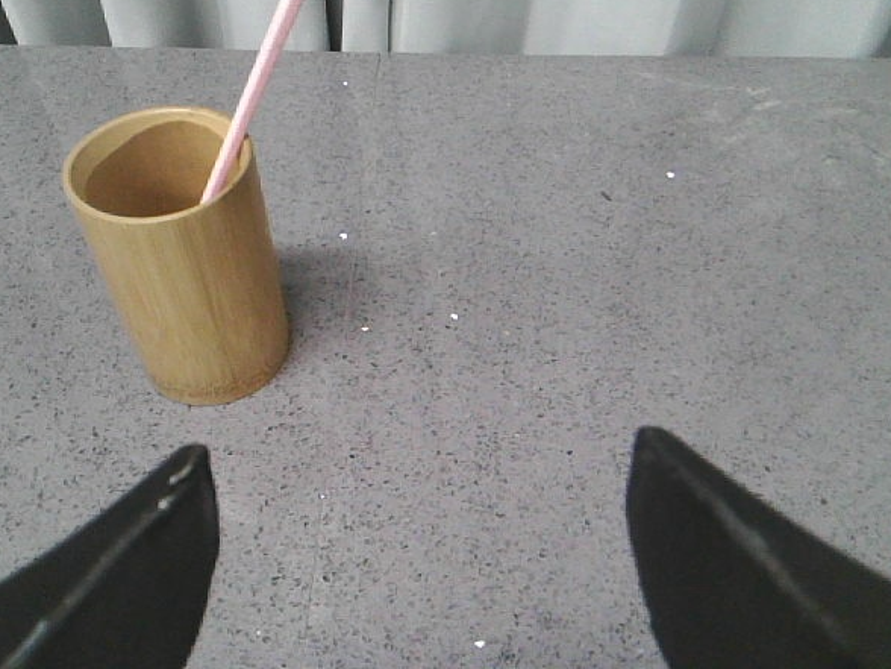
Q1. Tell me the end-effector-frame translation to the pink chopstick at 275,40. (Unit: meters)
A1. Move the gripper 0.062 m to the left, 0.058 m up and 0.223 m forward.

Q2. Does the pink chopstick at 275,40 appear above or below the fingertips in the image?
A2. In the image, the pink chopstick at 275,40 is above the fingertips.

